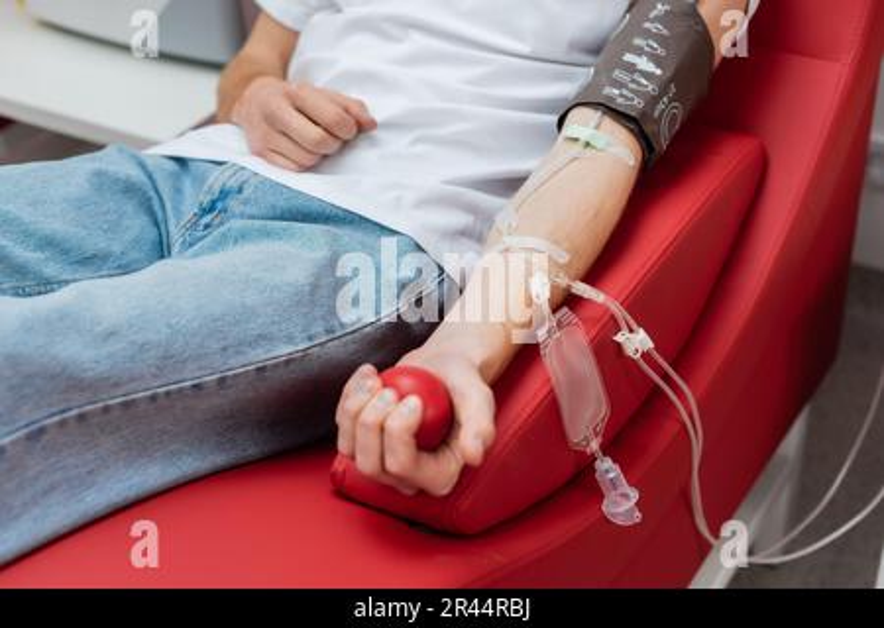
Measure the width of the tube connector at pixel (x=617, y=493) from the image. Give it in cm. Return JSON. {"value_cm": 2.3}
Looking at this picture, how long is the tube connector at pixel (x=617, y=493) in cm? Return JSON. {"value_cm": 5.1}
How far is the red rubber ball from me, looking through this camera in cm? Return JSON. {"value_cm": 102.4}
